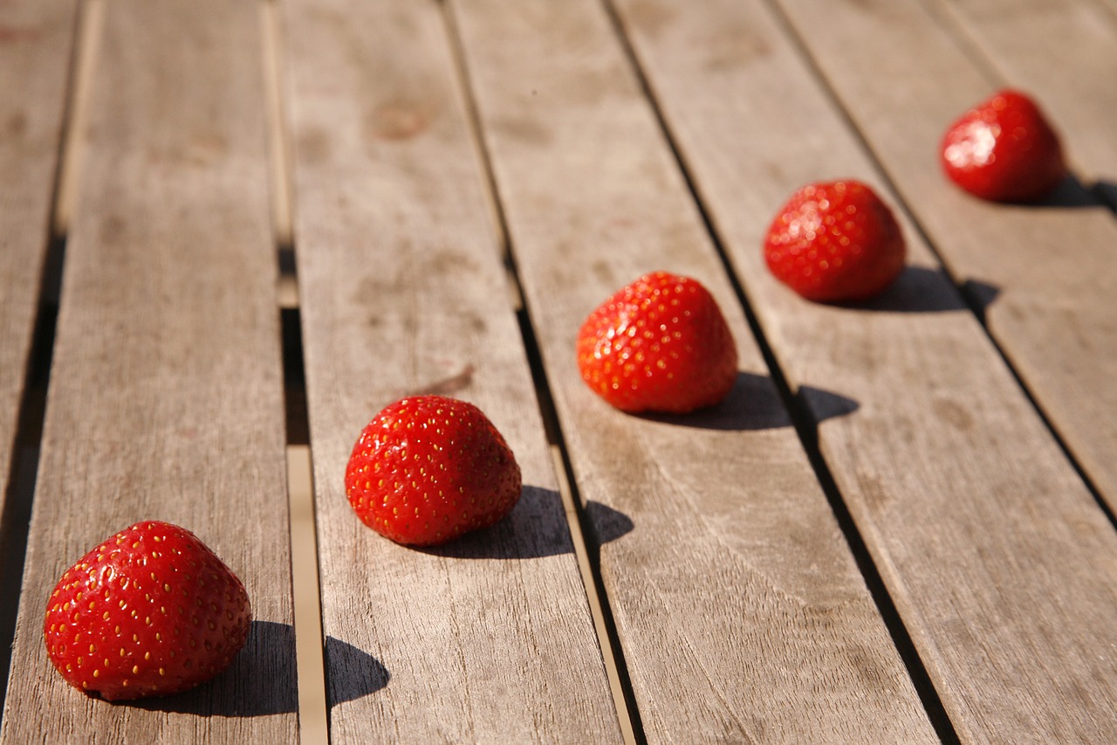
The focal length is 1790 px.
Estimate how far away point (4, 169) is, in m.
0.432
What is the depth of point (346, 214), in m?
0.422
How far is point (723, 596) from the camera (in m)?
0.327
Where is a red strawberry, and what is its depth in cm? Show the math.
Position in the image: (147, 614)
Edge pixels: (46, 641), (244, 592)
Size in pixels = sqrt((244 - 46)^2 + (641 - 592)^2) = 204 px
Physical size ≈ 3.4 cm
Depth = focal length * physical size / size in pixels = 1790 * 3.4 / 204 = 29.8 cm
